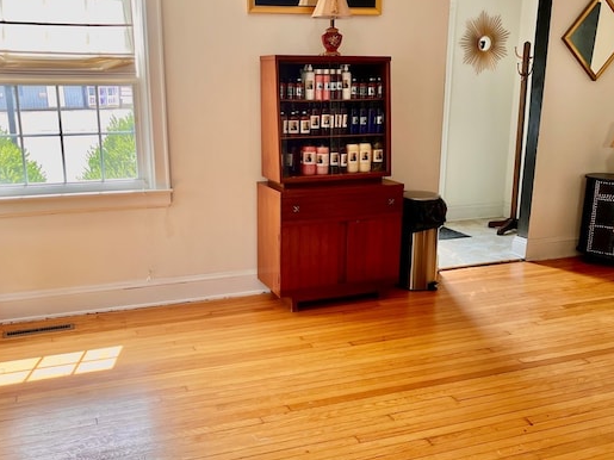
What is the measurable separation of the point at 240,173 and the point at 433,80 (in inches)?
66.9

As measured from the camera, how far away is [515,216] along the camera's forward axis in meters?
6.56

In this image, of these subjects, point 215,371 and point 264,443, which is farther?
point 215,371

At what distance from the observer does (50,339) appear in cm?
372

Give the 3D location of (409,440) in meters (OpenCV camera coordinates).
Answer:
(0.46, 0.94, 2.70)

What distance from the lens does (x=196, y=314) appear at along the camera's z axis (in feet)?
13.7

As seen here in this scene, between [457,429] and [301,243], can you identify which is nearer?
[457,429]

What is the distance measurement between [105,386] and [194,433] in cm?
70

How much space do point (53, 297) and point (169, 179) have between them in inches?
43.6

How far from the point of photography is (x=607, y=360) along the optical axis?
3.52 metres

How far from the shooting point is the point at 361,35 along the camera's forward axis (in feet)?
14.8

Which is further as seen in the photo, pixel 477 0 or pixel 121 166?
pixel 477 0

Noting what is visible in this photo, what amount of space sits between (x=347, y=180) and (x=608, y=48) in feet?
9.20

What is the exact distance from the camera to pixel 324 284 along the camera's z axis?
4264mm

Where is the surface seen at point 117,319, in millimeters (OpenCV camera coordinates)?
(-1269, 602, 4041)

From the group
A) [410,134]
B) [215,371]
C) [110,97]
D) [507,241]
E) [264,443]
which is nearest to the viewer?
[264,443]

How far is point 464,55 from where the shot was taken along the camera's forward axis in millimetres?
6482

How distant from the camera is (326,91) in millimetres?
4125

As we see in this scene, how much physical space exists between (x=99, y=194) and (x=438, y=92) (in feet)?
8.78

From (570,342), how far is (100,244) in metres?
3.11

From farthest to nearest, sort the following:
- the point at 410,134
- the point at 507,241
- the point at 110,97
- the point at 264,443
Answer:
the point at 507,241
the point at 410,134
the point at 110,97
the point at 264,443

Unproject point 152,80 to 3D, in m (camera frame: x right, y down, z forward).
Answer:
(-1.02, -0.99, 4.00)

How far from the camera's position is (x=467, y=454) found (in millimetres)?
2603
